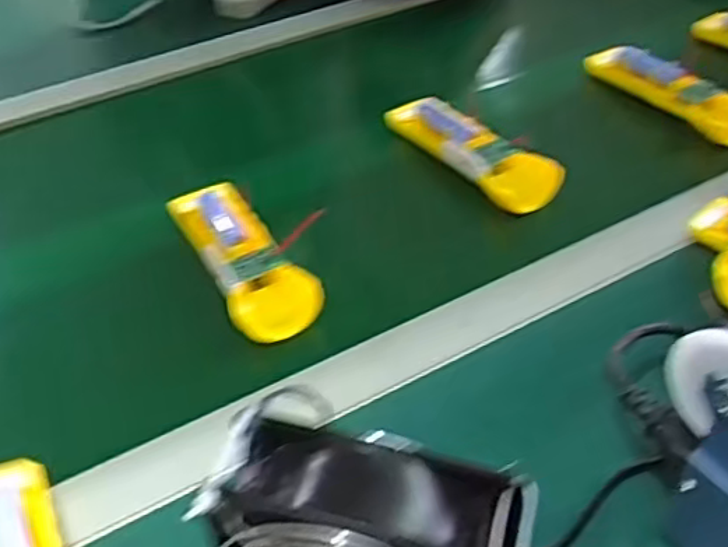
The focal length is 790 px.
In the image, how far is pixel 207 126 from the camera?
1.01 meters

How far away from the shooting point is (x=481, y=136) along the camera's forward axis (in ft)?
2.04

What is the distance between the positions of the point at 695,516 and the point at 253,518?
0.21 metres

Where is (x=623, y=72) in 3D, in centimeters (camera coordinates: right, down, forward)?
(22.9, -17.7, 69.2)

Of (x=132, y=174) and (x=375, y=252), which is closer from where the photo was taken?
(x=375, y=252)

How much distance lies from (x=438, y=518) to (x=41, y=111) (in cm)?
62.0

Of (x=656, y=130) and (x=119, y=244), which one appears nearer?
(x=656, y=130)

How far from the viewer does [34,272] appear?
974 mm

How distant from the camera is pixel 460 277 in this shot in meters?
0.66

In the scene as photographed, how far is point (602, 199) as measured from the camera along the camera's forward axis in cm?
74.9

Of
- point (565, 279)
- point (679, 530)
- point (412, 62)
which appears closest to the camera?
point (679, 530)

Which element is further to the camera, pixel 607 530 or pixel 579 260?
pixel 579 260

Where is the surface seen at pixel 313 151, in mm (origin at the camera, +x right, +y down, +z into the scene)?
(-64, -155, 1011)

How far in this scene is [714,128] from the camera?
2.106 ft

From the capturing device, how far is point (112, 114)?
970 mm

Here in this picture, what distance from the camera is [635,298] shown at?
485 millimetres

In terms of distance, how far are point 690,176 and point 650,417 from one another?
34.1cm

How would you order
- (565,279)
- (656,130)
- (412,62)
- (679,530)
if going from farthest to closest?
(412,62) > (656,130) > (565,279) > (679,530)

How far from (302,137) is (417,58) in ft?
0.59

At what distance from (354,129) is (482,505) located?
73.8 centimetres

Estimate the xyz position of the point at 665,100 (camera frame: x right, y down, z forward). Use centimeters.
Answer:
(25.7, -14.8, 67.0)

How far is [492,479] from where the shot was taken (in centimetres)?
30.5

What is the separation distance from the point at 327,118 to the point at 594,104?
0.37 m
